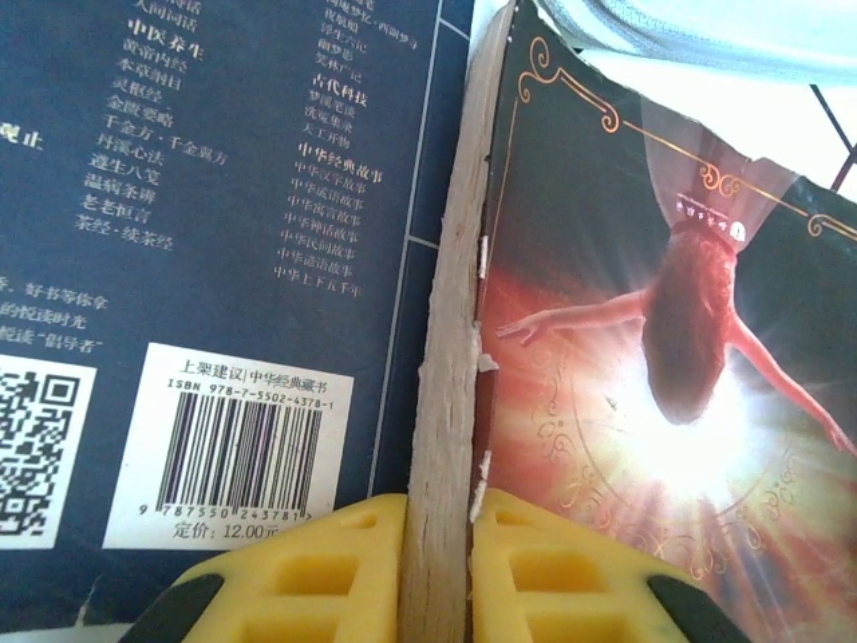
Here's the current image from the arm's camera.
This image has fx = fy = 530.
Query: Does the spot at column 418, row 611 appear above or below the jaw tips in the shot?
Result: Below
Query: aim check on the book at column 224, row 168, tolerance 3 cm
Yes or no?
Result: No
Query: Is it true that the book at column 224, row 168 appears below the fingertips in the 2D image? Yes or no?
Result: No
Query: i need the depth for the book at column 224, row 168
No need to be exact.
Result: 9 cm
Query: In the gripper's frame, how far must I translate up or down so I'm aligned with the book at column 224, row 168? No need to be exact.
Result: Up by 6 cm
